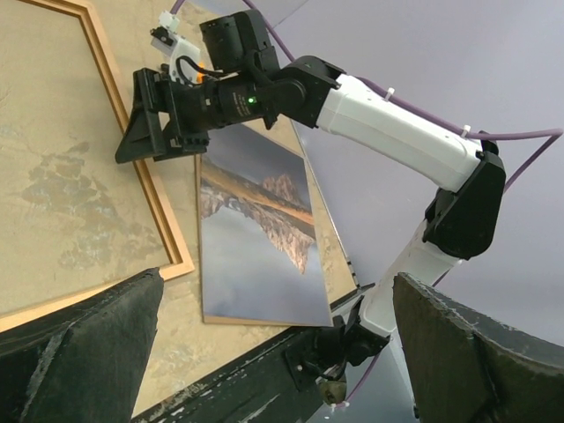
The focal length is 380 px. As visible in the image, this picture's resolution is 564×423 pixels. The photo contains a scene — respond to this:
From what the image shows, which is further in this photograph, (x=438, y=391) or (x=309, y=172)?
(x=309, y=172)

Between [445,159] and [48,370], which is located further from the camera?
[445,159]

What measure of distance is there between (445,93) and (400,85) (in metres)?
0.104

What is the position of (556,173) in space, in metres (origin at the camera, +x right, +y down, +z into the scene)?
(0.517, -0.072, 0.685)

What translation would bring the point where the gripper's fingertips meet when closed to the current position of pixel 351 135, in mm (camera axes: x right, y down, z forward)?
(79, -111, 272)

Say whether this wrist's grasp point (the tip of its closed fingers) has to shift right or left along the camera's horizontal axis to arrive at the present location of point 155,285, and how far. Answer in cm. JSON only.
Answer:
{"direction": "left", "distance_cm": 4.4}

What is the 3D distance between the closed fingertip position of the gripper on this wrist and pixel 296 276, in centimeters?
57.4

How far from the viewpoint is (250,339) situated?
1.898 feet

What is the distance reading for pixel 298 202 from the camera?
2.682ft

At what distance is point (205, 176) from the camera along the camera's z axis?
0.639 meters

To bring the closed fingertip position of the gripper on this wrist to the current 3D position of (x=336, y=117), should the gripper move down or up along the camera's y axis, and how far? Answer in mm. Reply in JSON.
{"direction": "up", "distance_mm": 128}

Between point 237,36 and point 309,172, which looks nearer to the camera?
point 237,36

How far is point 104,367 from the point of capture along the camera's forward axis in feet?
0.332

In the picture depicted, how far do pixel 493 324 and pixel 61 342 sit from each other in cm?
10.0

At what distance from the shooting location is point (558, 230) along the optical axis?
2.266ft

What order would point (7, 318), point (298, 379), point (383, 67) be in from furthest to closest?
point (383, 67) > point (298, 379) > point (7, 318)

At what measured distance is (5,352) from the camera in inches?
2.80

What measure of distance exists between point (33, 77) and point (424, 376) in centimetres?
55.8

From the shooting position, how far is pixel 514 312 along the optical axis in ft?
2.452

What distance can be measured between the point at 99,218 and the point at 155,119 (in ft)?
0.463

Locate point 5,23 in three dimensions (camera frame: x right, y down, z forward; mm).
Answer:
(-344, -234, 485)

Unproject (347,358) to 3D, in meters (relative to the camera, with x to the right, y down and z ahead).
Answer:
(0.107, 0.239, 0.609)

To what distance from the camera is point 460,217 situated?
41.6 cm

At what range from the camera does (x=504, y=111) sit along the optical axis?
728 mm

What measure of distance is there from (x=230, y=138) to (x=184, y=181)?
165 millimetres

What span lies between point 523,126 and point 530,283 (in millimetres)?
310

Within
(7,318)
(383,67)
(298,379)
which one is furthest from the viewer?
(383,67)
